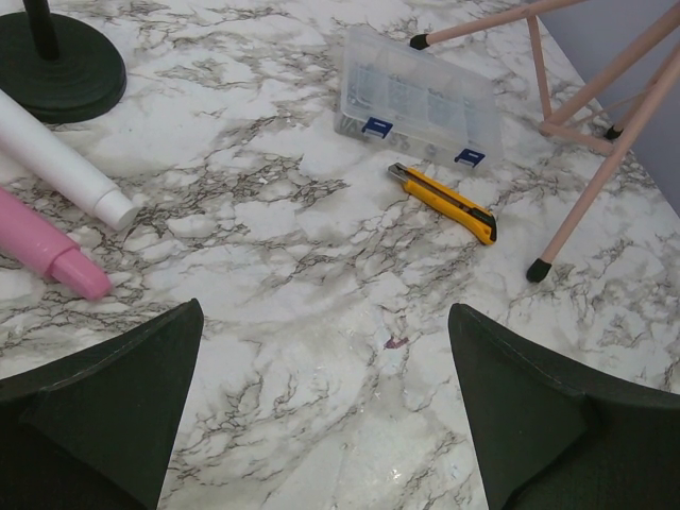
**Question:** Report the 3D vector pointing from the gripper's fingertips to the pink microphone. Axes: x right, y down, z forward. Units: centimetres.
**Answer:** [-20.9, -3.4, 13.3]

